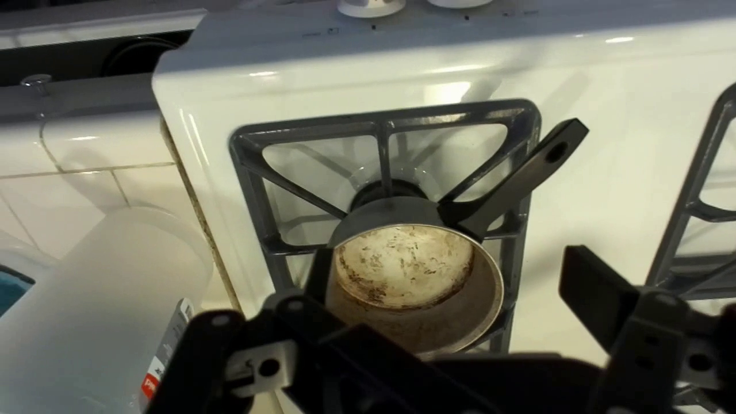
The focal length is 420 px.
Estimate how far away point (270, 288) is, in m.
0.458
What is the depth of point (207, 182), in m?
0.378
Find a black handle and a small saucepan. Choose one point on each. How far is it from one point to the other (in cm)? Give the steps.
Black handle: at (468, 216), depth ≈ 31.4 cm
Small saucepan: at (415, 280), depth ≈ 40.9 cm
Gap across the image ≈ 7.1 cm
Depth gap = 40.9 − 31.4 = 9.5 cm
Distance = √(gap across the image² + depth gap²) = √(7.1² + 9.5²) = 11.9 cm
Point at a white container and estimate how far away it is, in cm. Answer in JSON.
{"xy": [83, 326], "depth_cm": 28.2}
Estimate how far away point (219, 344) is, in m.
0.098
